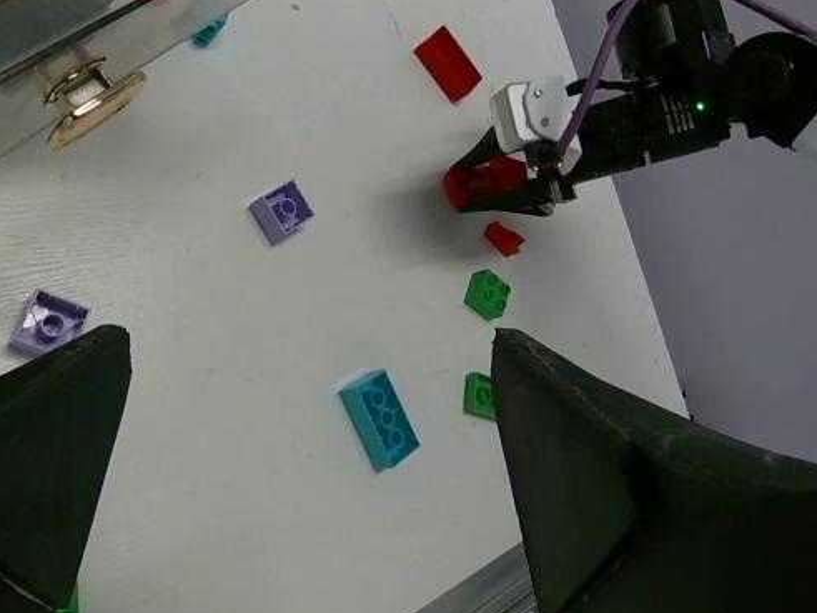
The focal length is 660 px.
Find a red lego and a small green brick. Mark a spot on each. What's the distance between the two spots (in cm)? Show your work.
Red lego: pixel (440, 54), depth ≈ 60.5 cm
Small green brick: pixel (488, 294), depth ≈ 56.8 cm
Gap in the image plane ≈ 22.3 cm
Depth gap = 60.5 - 56.8 = 3.7 cm
Total distance = sqrt(gap in the image plane^2 + depth gap^2) = sqrt(22.3^2 + 3.7^2) = 22.6 cm
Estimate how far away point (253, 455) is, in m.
0.431
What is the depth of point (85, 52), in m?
0.202
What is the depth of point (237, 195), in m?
0.470
